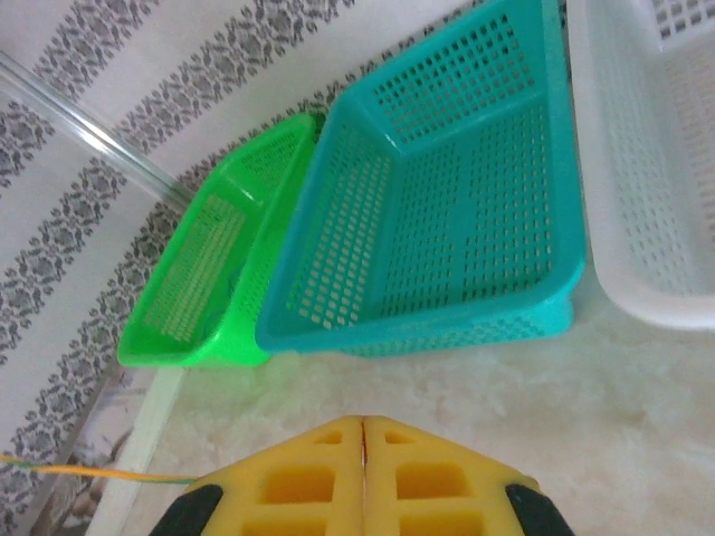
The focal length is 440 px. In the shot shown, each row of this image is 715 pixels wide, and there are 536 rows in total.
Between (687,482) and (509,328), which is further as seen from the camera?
(509,328)

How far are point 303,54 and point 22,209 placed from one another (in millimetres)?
518

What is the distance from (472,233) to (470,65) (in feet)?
0.620

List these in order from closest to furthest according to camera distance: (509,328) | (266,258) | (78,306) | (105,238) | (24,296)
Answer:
(509,328) → (266,258) → (24,296) → (78,306) → (105,238)

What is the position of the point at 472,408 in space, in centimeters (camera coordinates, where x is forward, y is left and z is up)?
(32.7, -8.5, -10.1)

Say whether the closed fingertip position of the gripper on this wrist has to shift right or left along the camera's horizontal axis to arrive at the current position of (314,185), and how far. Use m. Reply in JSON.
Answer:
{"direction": "left", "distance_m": 0.046}

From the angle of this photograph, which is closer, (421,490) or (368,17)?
(421,490)

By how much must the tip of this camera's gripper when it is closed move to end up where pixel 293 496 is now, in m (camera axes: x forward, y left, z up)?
(-0.021, 0.011, -0.002)

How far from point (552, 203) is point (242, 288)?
0.306 metres

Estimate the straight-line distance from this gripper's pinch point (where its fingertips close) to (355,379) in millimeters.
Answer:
331

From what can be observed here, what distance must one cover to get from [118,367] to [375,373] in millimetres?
497

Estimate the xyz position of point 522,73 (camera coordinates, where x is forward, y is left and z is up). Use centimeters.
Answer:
(44.9, -16.9, 20.6)

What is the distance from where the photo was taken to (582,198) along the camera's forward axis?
25.2 cm

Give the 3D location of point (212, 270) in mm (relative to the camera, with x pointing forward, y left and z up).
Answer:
(696, 230, 3)

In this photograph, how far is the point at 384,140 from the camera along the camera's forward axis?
0.545m

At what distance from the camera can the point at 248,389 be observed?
51.6cm

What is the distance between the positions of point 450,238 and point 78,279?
0.648 metres

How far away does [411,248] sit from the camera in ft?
1.505

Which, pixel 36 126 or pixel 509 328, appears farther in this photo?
pixel 36 126

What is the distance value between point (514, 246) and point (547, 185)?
6.4 centimetres

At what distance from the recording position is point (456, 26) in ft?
1.443

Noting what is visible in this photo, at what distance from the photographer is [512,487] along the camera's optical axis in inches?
2.48

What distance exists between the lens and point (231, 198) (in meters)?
0.741

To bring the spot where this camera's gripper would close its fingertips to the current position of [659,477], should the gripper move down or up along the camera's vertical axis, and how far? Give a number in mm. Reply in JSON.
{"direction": "down", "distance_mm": 76}

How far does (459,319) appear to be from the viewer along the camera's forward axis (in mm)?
245

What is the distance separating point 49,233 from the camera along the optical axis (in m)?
0.719

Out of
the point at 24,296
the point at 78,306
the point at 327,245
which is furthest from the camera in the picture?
the point at 78,306
